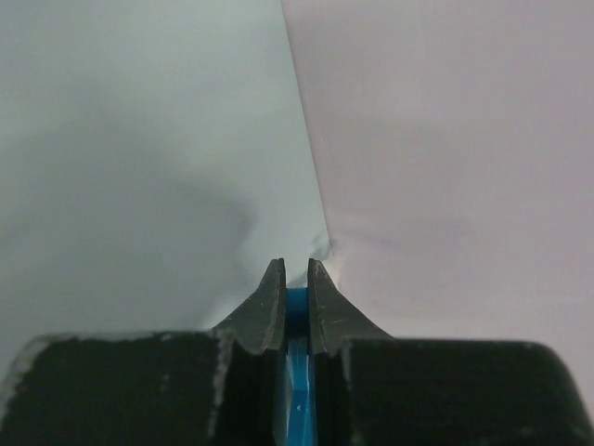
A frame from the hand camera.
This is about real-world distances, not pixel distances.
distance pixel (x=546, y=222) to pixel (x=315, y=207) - 12.4 centimetres
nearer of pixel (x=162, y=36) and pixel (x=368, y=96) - pixel (x=162, y=36)
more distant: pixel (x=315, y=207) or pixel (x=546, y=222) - pixel (x=315, y=207)
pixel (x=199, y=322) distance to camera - 16.5 centimetres
